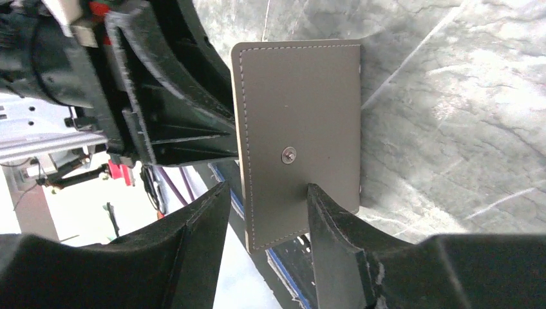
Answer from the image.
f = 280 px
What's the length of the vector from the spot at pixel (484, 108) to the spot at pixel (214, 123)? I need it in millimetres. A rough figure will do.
142
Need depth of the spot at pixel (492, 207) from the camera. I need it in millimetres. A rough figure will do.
122
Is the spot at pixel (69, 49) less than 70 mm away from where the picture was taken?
no
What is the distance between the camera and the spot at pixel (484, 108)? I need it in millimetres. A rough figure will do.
115
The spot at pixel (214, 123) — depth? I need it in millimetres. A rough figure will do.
178
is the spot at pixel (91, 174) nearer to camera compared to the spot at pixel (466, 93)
no
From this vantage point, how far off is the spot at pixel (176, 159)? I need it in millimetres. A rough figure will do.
190
